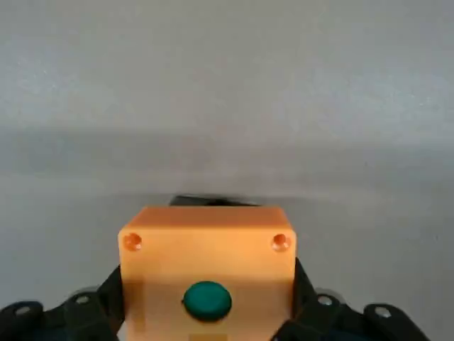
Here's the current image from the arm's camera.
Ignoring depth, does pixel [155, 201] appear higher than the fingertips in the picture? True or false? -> True
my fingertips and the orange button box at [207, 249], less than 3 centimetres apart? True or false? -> False
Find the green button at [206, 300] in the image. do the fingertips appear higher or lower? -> Higher
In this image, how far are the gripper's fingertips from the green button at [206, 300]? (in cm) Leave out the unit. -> 3.6
